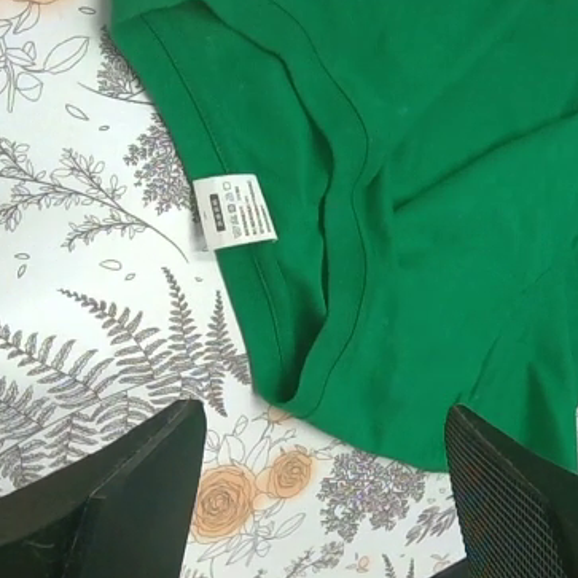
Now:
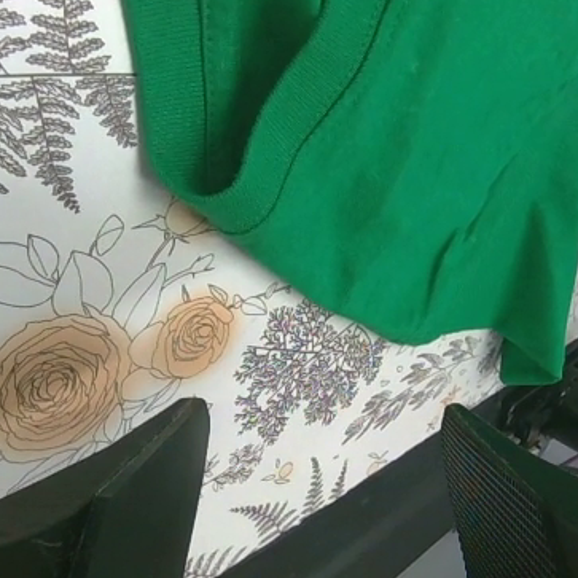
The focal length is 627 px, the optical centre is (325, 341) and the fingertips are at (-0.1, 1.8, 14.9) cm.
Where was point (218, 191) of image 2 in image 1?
[291, 398]
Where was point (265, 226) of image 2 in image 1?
[318, 411]
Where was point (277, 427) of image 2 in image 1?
[352, 530]
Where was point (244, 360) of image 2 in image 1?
[322, 486]
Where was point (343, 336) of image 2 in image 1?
[389, 469]
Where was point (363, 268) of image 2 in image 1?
[387, 427]
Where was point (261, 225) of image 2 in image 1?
[316, 410]
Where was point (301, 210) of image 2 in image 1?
[338, 400]
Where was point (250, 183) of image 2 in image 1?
[303, 394]
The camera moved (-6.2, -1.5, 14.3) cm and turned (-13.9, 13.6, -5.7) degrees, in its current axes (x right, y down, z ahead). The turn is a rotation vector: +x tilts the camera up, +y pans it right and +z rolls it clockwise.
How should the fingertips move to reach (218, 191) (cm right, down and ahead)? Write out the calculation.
Same point in image 1: (291, 398)
Lens distortion: small
Without the rotation = (291, 398) rotated by (13.9, -13.6, 5.7) degrees = (137, 232)
Parallax in x = 137 - 218 = -81 px
Pixels from centre = 137 - 325 = -188 px
Depth = (focal length · move right - pixels from centre · move ahead) / parallax = (627 · (-6.2) - (-188) · 14.3) / (-81) = (-3887.4 - (-2688.4)) / (-81) = -1199 / (-81) = 14.8 cm
Right of the camera = (x - centre x) · depth / focal length = (218 - 325) · 14.8 / 627 = -2.5 cm
Down from the camera = (y - centre y) · depth / focal length = (191 - 341) · 14.8 / 627 = -3.5 cm
From the fingertips = (right, down, depth) - fingertips = (-2.5, -3.5, 14.8) - (-0.1, 1.8, 14.9) = (-2.4, -5.3, -0.1) cm
Between the fingers? no
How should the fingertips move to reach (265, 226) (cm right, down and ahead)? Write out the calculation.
Same point in image 1: (318, 411)
Lens distortion: small
Without the rotation = (318, 411) rotated by (13.9, -13.6, 5.7) degrees = (166, 249)
Parallax in x = 166 - 265 = -99 px
Pixels from centre = 166 - 325 = -159 px
Depth = (focal length · move right - pixels from centre · move ahead) / parallax = (627 · (-6.2) - (-159) · 14.3) / (-99) = (-3887.4 - (-2273.7)) / (-99) = -1613.7 / (-99) = 16.3 cm
Right of the camera = (x - centre x) · depth / focal length = (265 - 325) · 16.3 / 627 = -1.6 cm
Down from the camera = (y - centre y) · depth / focal length = (226 - 341) · 16.3 / 627 = -3.0 cm
From the fingertips = (right, down, depth) - fingertips = (-1.6, -3.0, 16.3) - (-0.1, 1.8, 14.9) = (-1.5, -4.8, 1.4) cm
Between the fingers? no
